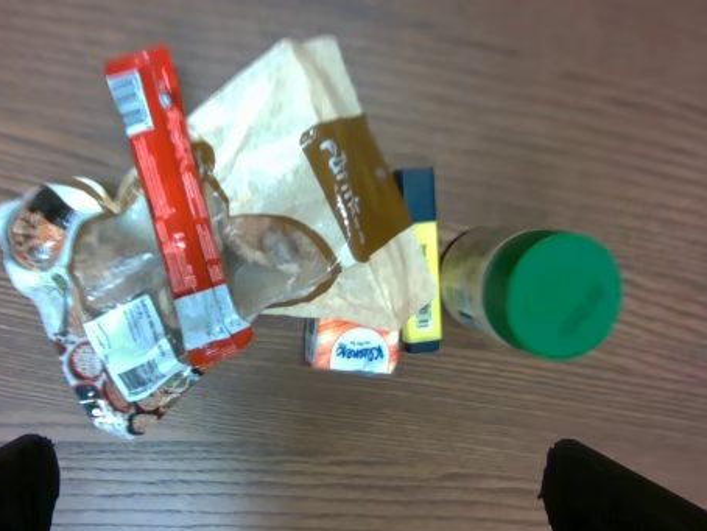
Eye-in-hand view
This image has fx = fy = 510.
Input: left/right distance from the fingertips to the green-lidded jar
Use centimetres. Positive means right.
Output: 11.2
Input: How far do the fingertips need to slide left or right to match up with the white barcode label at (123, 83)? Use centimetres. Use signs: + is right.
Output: -9.0
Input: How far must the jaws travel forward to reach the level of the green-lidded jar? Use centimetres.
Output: 15.4
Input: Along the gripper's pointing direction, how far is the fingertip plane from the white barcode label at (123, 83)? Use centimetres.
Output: 19.2
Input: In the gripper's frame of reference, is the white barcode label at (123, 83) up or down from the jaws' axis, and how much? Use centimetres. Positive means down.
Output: -5.6
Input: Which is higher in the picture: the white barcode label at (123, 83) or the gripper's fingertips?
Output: the white barcode label at (123, 83)
